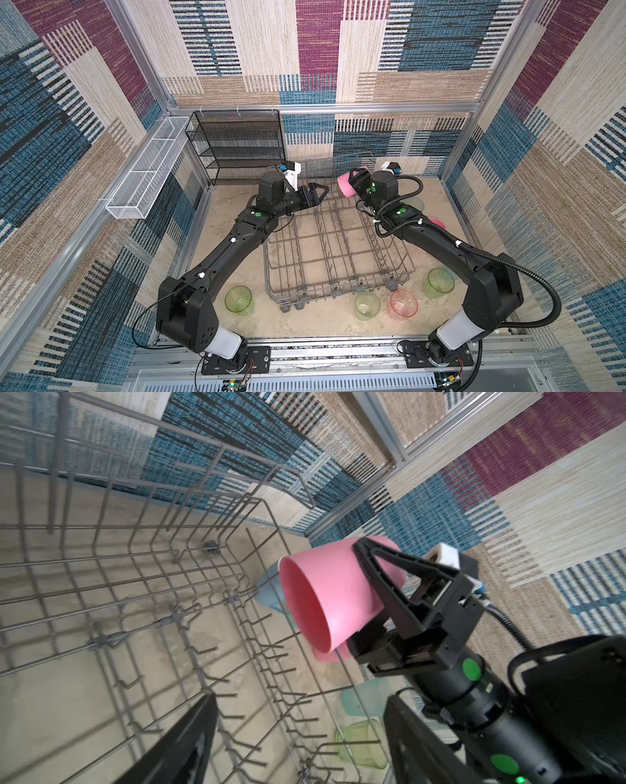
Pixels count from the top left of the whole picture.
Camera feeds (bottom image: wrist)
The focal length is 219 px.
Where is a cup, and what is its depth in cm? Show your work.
Pixel: (325, 596)
Edges: (315, 548), (346, 639)
Span in pixels = sqrt((346 - 315)^2 + (639 - 548)^2) = 96 px
True span: about 7.5 cm
Depth = focal length * true span / span in pixels = 219 * 7.5 / 96 = 17.1 cm
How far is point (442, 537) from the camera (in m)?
0.604
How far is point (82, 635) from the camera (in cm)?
26.8
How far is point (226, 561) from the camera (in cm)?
49.3
